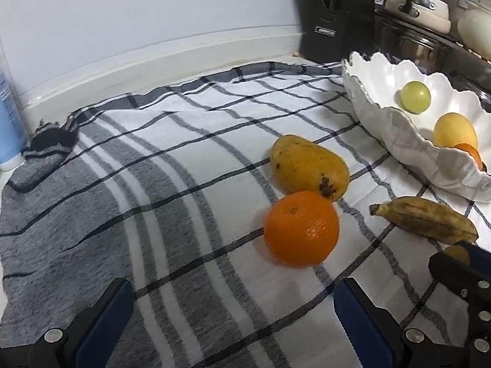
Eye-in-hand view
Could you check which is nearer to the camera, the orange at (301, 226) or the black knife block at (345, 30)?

The orange

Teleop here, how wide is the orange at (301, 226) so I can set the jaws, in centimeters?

4.5cm

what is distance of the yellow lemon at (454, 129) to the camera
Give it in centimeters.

21.4cm

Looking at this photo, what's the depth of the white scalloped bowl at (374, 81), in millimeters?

316mm

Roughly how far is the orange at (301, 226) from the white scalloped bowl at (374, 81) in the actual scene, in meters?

0.300m

